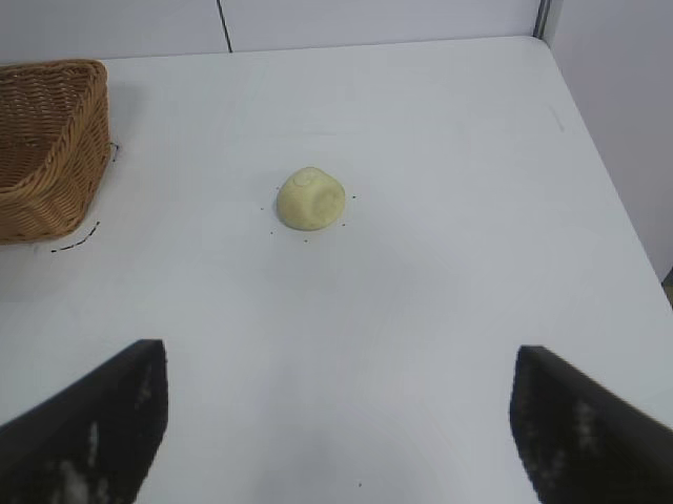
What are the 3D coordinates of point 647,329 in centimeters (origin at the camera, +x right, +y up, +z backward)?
(22.6, -6.6, -40.1)

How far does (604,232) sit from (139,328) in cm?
39.2

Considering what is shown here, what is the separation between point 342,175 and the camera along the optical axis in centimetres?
53.0

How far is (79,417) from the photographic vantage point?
84 millimetres

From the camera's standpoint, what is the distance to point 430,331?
1.336ft

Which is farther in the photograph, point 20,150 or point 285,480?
point 20,150

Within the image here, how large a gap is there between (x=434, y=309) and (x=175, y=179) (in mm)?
290

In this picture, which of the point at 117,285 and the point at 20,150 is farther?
the point at 20,150

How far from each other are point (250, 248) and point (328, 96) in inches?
9.51

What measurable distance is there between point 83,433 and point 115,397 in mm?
11

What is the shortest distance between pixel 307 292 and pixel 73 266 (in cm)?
20.7

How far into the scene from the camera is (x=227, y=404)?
375 millimetres

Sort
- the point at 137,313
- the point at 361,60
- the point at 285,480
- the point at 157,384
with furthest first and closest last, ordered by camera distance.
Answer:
the point at 361,60 > the point at 137,313 > the point at 285,480 > the point at 157,384

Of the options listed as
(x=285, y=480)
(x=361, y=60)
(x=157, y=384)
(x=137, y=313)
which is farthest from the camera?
(x=361, y=60)

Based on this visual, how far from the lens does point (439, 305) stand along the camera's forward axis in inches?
16.65

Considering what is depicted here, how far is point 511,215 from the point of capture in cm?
48.4

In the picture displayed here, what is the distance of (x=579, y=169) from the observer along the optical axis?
52.1 cm

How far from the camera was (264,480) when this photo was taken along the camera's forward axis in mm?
339

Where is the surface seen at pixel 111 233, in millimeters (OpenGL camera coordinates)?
(-207, 6, -493)

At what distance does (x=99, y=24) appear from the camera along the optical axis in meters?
0.671

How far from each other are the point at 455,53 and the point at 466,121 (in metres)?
0.144

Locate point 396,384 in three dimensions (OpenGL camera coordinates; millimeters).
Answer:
(40, -102, -380)
